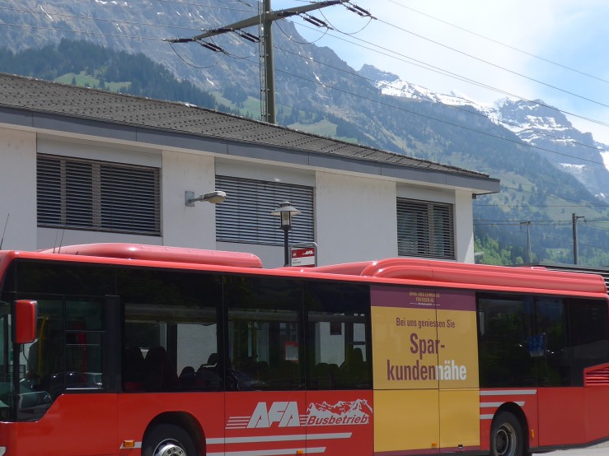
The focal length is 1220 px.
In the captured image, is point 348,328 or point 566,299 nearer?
point 348,328

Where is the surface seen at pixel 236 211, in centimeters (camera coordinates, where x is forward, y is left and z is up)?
(2725, 152, 36)

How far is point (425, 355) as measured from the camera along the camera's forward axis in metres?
18.0

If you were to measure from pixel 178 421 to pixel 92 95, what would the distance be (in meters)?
15.9

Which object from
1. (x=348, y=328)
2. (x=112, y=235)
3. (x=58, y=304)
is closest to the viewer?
(x=58, y=304)

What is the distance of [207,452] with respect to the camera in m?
14.9

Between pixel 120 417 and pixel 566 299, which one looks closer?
pixel 120 417

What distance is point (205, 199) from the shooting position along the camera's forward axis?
2523 centimetres

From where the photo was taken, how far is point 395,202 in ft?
101

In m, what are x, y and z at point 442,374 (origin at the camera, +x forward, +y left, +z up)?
(18.23, -2.04, -2.17)

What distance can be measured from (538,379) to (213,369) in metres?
6.85

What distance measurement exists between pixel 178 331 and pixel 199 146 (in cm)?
1150

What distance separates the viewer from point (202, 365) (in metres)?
14.9

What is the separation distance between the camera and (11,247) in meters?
22.4

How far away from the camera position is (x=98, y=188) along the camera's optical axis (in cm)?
2424

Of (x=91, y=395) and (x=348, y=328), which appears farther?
(x=348, y=328)

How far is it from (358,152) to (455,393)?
1394 cm

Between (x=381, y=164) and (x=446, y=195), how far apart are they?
2.98 m

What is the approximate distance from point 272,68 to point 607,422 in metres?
18.4

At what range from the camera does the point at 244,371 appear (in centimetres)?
1542

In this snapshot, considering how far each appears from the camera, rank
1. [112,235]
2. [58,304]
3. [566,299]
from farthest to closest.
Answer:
1. [112,235]
2. [566,299]
3. [58,304]

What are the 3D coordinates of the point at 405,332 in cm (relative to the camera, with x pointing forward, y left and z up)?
(1772, -145, -152)

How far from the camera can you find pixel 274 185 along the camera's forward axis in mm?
28276
